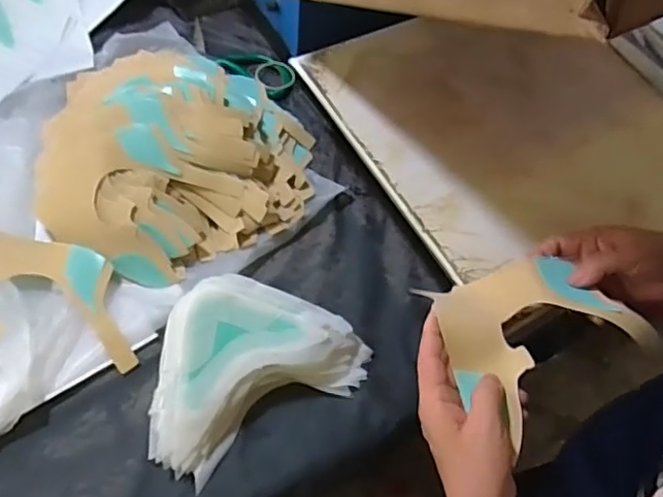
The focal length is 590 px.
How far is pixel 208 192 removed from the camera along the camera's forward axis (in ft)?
2.188

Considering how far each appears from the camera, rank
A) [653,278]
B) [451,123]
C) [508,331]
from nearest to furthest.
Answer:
[653,278] → [508,331] → [451,123]

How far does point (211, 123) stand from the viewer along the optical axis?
0.662 metres

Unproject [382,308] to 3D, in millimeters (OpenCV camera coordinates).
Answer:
(58, 67, 659)

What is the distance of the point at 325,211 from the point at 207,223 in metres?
0.137

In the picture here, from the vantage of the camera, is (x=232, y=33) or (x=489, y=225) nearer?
(x=489, y=225)

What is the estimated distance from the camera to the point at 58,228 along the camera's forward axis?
632mm

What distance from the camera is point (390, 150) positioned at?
61.5cm

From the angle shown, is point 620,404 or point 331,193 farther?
point 331,193

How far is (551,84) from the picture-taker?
2.281ft

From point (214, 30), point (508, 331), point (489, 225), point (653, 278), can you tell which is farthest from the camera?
point (214, 30)

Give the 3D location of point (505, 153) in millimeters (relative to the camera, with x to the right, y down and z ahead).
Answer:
(198, -108, 661)

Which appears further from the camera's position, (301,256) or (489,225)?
(301,256)

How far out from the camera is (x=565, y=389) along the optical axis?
1.443 meters

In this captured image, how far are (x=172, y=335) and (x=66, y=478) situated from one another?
161 millimetres

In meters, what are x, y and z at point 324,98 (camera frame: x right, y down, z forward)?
(-0.006, -0.165, 0.655)

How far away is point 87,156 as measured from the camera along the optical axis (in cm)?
62.8

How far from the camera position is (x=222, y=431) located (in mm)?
578

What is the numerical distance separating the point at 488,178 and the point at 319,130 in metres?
0.241

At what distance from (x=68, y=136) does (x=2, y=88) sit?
0.620 feet

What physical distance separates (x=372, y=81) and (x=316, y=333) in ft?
0.927

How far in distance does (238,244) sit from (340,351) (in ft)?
0.584

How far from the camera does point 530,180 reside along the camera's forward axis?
65.0 cm
